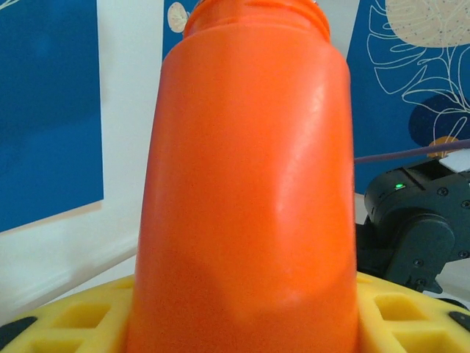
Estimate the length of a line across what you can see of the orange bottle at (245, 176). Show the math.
True span: about 4.7 cm
Opposite edges: (147, 176), (352, 176)
Span in pixels = 352 - 147 = 205 px
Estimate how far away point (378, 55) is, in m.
0.586
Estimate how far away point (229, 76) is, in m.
0.058
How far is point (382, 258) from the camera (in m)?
0.214
